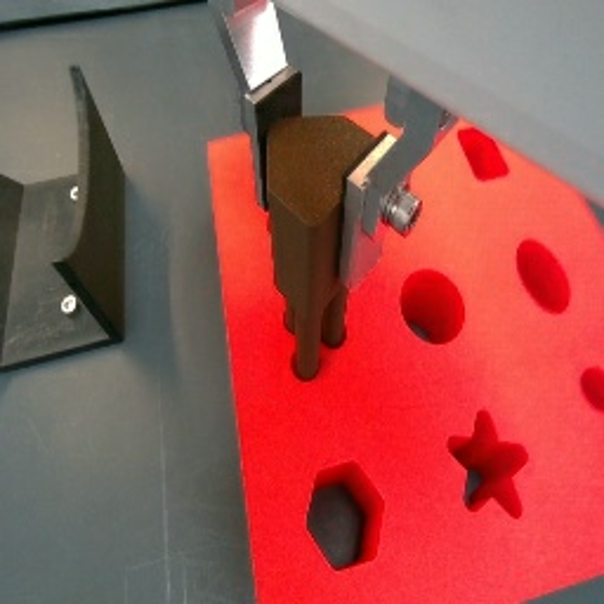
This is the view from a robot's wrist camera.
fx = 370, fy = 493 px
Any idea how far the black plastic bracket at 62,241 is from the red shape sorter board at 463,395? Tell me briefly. Approximately 11.0 inches.
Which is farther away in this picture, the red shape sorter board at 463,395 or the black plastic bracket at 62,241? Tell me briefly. My answer is the black plastic bracket.
